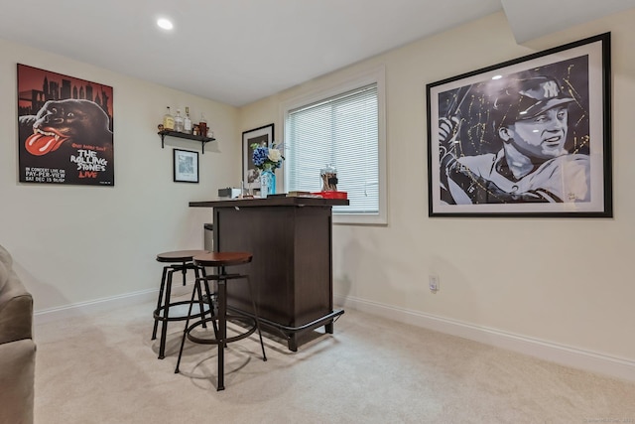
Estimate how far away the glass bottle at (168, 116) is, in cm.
357.4
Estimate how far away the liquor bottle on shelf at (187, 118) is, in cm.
375.8
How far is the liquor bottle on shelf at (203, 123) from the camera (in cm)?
389.6
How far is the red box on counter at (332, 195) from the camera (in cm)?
256.7
